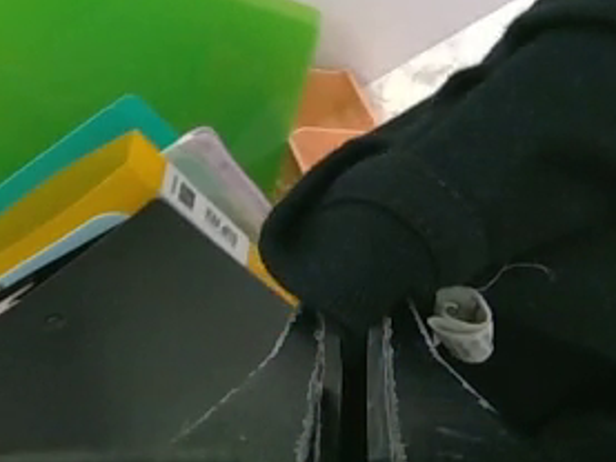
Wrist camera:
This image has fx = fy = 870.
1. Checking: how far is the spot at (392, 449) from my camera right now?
7.9 cm
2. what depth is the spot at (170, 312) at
41.6 cm
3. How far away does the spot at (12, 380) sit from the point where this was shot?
40.8 cm
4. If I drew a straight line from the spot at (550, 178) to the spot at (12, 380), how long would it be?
32.1 cm
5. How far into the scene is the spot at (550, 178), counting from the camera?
15.0 cm
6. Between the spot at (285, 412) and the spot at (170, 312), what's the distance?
33.2 cm
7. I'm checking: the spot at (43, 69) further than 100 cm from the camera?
no
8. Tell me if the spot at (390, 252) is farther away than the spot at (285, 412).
yes
